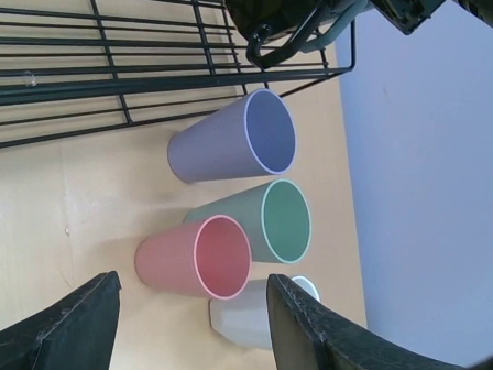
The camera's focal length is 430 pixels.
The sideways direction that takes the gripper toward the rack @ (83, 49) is left.
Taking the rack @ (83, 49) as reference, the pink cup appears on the right side in the photo.
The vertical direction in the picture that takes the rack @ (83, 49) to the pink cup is down.
